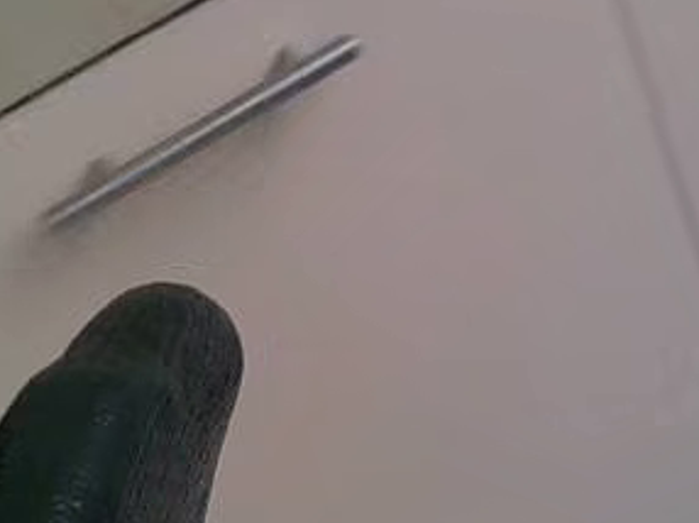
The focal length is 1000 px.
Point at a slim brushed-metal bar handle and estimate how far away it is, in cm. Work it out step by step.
Position in the image: (292, 76)
Edges: (41, 219), (352, 39)
Apparent span = sqrt((352 - 41)^2 + (219 - 39)^2) = 359 px
True span ≈ 15.3 cm
Depth = focal length * true span / apparent span = 1000 * 15.3 / 359 = 42.6 cm
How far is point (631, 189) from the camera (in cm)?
53.5
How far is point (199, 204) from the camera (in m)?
0.45
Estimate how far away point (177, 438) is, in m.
0.08
